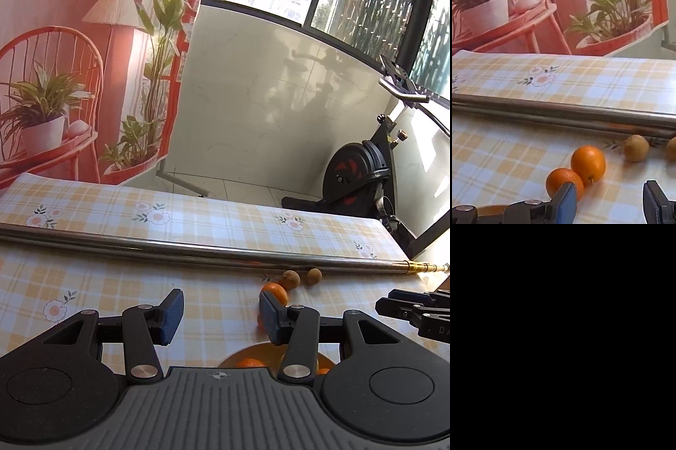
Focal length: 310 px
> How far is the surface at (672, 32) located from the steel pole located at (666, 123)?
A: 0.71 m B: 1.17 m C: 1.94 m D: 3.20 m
B
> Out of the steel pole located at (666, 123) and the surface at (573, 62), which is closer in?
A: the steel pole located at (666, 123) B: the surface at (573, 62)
A
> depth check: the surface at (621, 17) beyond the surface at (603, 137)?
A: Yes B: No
A
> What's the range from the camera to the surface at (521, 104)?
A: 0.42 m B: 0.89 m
A
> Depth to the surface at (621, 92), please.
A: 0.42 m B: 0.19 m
A
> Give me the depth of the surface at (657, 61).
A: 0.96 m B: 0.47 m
B
